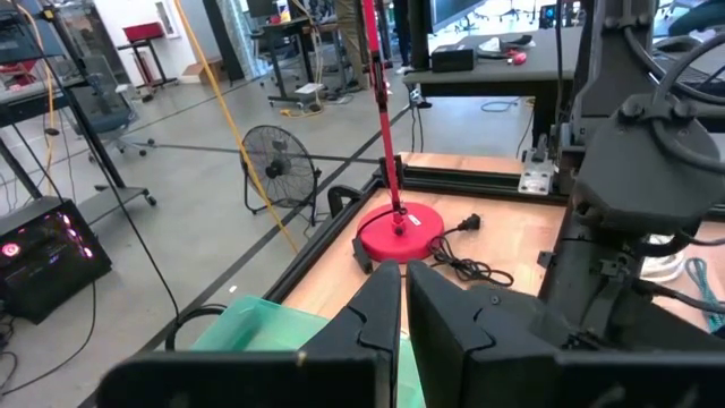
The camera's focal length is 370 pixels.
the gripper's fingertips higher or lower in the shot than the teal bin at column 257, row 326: higher
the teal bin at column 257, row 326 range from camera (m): 0.473
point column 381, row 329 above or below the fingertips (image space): below
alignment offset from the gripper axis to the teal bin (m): 0.151 to the left, 0.251 down
